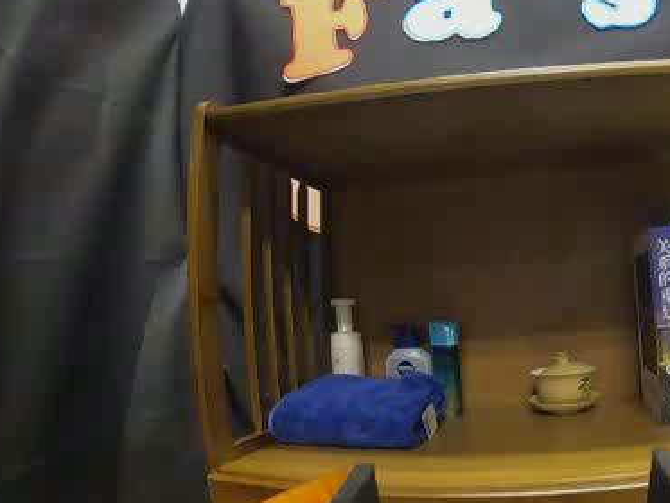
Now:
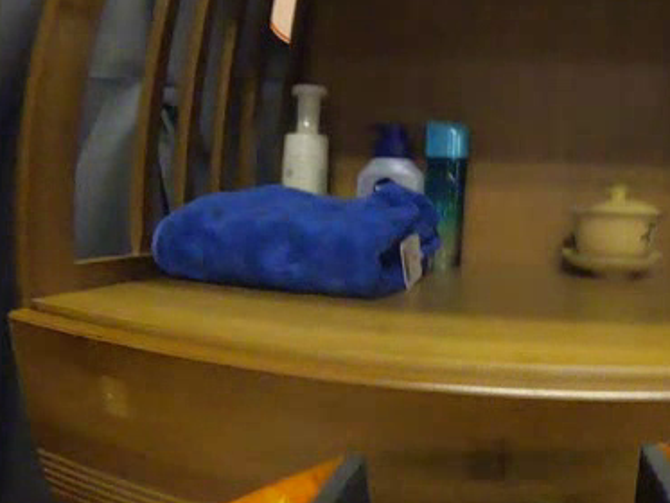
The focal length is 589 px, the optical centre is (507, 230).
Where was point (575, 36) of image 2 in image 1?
[526, 240]
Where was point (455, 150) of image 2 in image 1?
[450, 340]
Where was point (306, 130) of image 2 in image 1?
[344, 331]
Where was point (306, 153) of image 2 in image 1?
[347, 346]
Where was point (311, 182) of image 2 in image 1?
[354, 366]
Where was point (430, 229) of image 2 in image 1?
[439, 396]
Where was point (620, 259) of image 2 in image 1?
[567, 404]
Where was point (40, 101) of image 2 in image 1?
[202, 358]
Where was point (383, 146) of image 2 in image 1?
[400, 339]
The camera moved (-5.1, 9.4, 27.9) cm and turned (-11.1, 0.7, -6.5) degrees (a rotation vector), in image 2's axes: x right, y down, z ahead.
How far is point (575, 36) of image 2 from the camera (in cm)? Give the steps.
Match in image 1: (526, 240)
Lens distortion: too large to triangulate
Depth by eye ≈ 63.2 cm
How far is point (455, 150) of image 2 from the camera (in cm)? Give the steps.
Match in image 1: (450, 340)
Lens distortion: too large to triangulate
Depth by eye ≈ 56.9 cm
